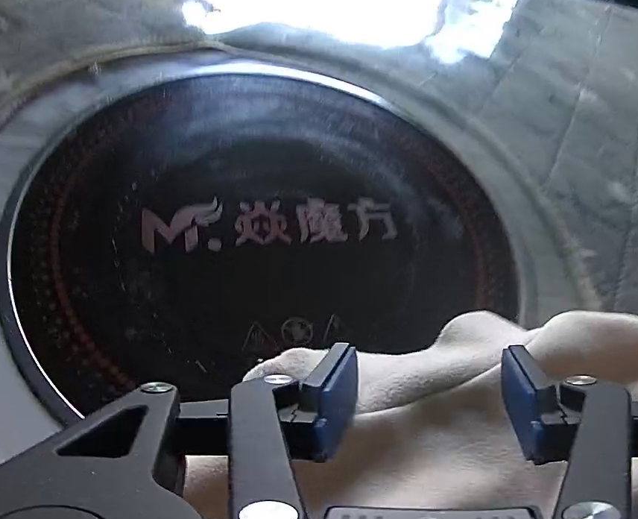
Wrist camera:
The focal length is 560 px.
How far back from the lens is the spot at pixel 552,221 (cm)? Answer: 26.3cm
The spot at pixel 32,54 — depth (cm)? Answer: 26.8cm
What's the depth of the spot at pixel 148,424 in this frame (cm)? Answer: 8.8cm
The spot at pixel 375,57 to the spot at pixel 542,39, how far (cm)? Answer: 18.7cm
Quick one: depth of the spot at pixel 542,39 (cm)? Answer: 41.6cm
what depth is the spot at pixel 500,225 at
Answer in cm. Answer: 25.4cm
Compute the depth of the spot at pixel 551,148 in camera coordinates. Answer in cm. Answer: 30.6cm
